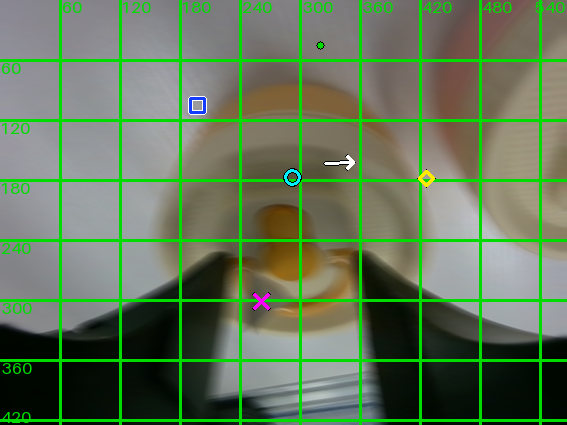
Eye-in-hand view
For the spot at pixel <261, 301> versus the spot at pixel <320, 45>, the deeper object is the spot at pixel <320, 45>.
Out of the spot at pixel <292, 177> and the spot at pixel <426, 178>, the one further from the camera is the spot at pixel <426, 178>.
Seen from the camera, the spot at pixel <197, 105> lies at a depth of 17.2 cm.
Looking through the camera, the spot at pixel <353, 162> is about 11.9 cm away.
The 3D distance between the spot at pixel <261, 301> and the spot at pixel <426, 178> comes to 12.0 cm.
